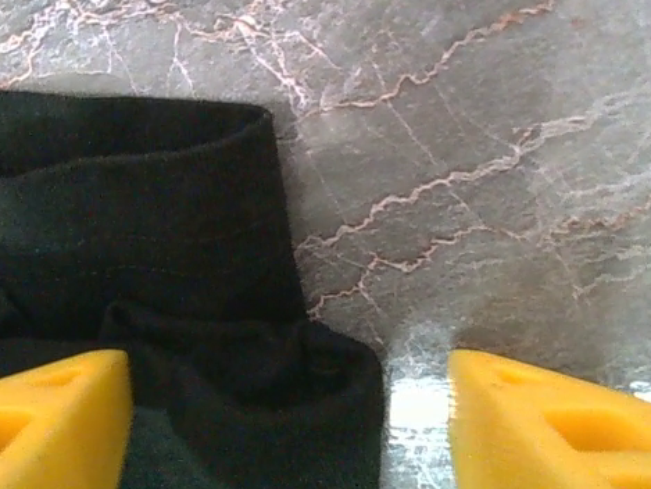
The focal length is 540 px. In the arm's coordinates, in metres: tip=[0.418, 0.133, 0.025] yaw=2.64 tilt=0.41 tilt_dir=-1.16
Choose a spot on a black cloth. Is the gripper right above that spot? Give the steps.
Black cloth: at (20, 231)
Going straight down, the gripper lands at: (285, 374)
Offset right in the picture ≈ -0.048 m
Offset up in the picture ≈ 0.023 m
Picture right, in the arm's axes = (cos(yaw), sin(yaw)) = (cos(2.64), sin(2.64)) = (-0.877, 0.481)
Picture up, in the arm's axes = (-sin(yaw), cos(yaw)) = (-0.481, -0.877)
Move = offset right × picture right + offset up × picture up = -0.048 × (-0.877, 0.481) + 0.023 × (-0.481, -0.877) = (0.031, -0.043) m
New position = tip + move = (0.418, 0.133) + (0.031, -0.043) = (0.449, 0.090) m
Distance to move = √(0.031² + (-0.043)²) = 0.053 m
Lined up (within 0.02 m)? 0.053 ≥ 0.02, so no
